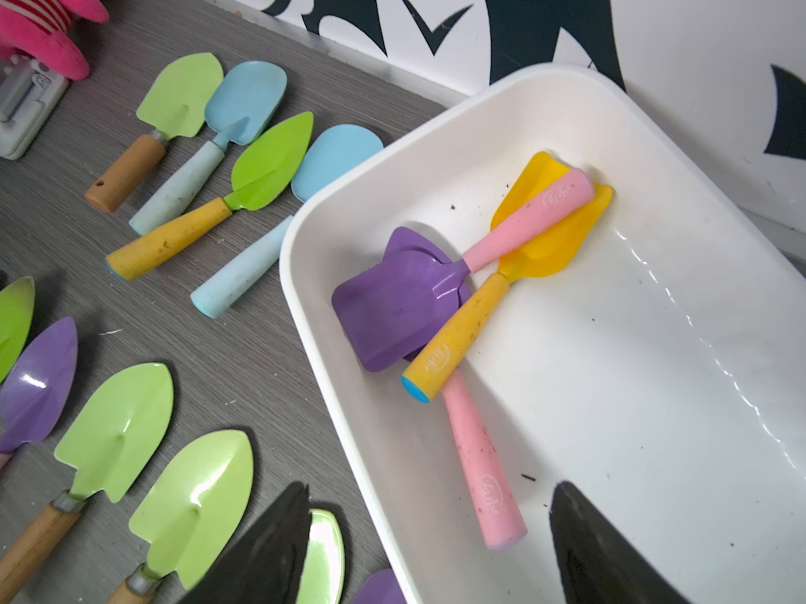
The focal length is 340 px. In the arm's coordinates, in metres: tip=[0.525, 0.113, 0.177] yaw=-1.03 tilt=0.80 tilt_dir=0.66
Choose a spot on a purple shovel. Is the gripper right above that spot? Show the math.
Purple shovel: pixel (394, 308)
Going straight down, the gripper lands at: (462, 459)
Error right in the picture ≈ -0.048 m
Error up in the picture ≈ 0.094 m
Picture right, in the arm's axes = (cos(yaw), sin(yaw)) = (cos(-1.03), sin(-1.03)) = (0.515, -0.857)
Picture up, in the arm's axes = (-sin(yaw), cos(yaw)) = (0.857, 0.515)
Move = error right × picture right + error up × picture up = -0.048 × (0.515, -0.857) + 0.094 × (0.857, 0.515) = (0.056, 0.090) m
New position = tip + move = (0.525, 0.113) + (0.056, 0.090) = (0.581, 0.203) m
Length of the move = √(0.056² + 0.090²) = 0.106 m
Lined up (within 0.02 m)? 0.106 ≥ 0.02, so no
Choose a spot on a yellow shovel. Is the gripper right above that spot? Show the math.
Yellow shovel: pixel (460, 333)
Going straight down, the gripper lands at: (462, 459)
Error right in the picture ≈ 0.001 m
Error up in the picture ≈ 0.073 m
Picture right, in the arm's axes = (cos(yaw), sin(yaw)) = (cos(-1.03), sin(-1.03)) = (0.515, -0.857)
Picture up, in the arm's axes = (-sin(yaw), cos(yaw)) = (0.857, 0.515)
Move = error right × picture right + error up × picture up = 0.001 × (0.515, -0.857) + 0.073 × (0.857, 0.515) = (0.063, 0.037) m
New position = tip + move = (0.525, 0.113) + (0.063, 0.037) = (0.588, 0.150) m
Length of the move = √(0.063² + 0.037²) = 0.073 m
Lined up (within 0.02 m)? 0.073 ≥ 0.02, so no
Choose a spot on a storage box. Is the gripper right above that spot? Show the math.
Storage box: pixel (651, 398)
Going straight down, the gripper lands at: (462, 459)
Error right in the picture ≈ 0.129 m
Error up in the picture ≈ 0.036 m
Picture right, in the arm's axes = (cos(yaw), sin(yaw)) = (cos(-1.03), sin(-1.03)) = (0.515, -0.857)
Picture up, in the arm's axes = (-sin(yaw), cos(yaw)) = (0.857, 0.515)
Move = error right × picture right + error up × picture up = 0.129 × (0.515, -0.857) + 0.036 × (0.857, 0.515) = (0.097, -0.092) m
New position = tip + move = (0.525, 0.113) + (0.097, -0.092) = (0.622, 0.021) m
Length of the move = √(0.097² + (-0.092)²) = 0.134 m
Lined up (within 0.02 m)? 0.134 ≥ 0.02, so no
